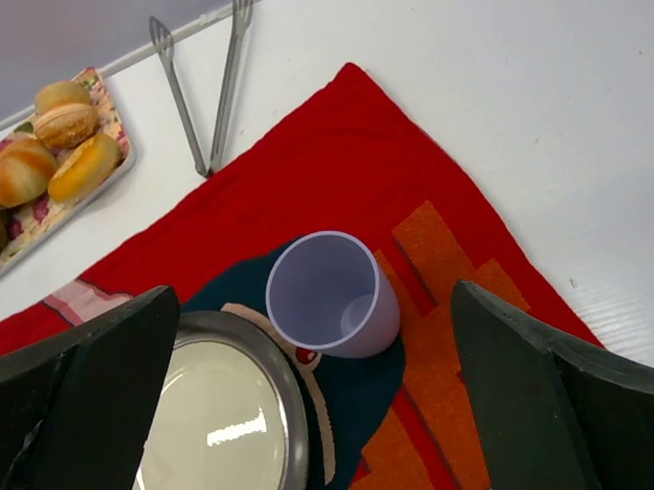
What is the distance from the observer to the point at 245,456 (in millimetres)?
382

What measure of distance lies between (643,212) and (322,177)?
0.265 metres

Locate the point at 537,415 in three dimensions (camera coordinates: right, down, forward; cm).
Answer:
(4.0, 3.2, 9.0)

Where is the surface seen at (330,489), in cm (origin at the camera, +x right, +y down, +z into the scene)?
(0.3, 18.1, 35.5)

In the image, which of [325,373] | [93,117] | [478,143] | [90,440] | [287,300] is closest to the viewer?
[90,440]

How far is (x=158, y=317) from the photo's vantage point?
135mm

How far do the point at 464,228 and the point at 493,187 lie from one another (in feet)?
0.150

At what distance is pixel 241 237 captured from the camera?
1.529 ft

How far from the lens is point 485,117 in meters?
0.420

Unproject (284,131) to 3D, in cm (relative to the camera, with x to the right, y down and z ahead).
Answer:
(-4.3, -11.6, 48.7)

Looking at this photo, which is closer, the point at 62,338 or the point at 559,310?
the point at 62,338

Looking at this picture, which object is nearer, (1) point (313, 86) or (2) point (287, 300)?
(2) point (287, 300)

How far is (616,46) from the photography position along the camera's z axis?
398mm

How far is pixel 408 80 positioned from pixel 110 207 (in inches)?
14.73

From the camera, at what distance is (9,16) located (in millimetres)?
593

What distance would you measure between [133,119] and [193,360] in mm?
349

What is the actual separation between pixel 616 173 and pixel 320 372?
279 mm

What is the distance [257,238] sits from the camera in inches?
18.04

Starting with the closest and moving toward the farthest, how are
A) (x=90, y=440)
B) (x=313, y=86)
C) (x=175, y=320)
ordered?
(x=90, y=440), (x=175, y=320), (x=313, y=86)

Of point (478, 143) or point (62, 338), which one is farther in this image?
point (478, 143)

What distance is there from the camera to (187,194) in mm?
501

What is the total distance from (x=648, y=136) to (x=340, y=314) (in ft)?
0.919

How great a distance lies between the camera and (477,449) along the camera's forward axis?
0.325 meters
